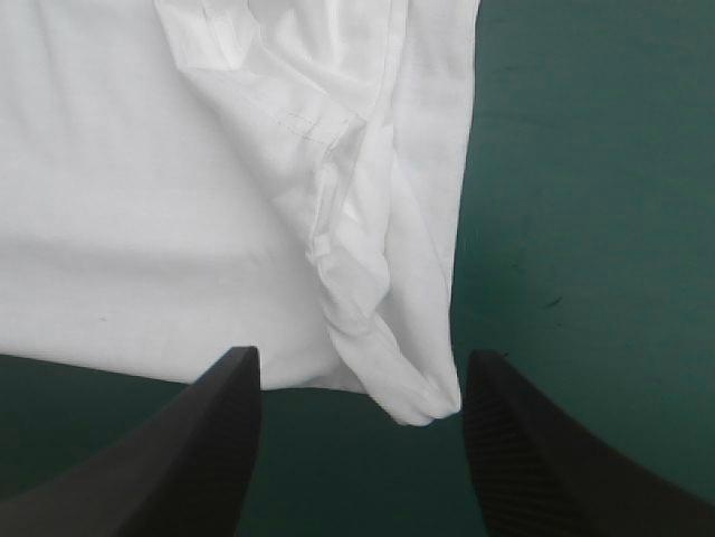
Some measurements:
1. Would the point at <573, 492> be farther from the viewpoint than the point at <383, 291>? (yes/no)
no
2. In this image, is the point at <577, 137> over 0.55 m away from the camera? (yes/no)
no
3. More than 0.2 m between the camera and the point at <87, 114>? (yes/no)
yes
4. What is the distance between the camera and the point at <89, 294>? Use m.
approximately 0.267 m
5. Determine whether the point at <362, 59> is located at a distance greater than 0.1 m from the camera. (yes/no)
yes
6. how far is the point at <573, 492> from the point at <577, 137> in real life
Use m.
approximately 0.197 m
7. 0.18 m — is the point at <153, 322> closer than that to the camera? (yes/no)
no
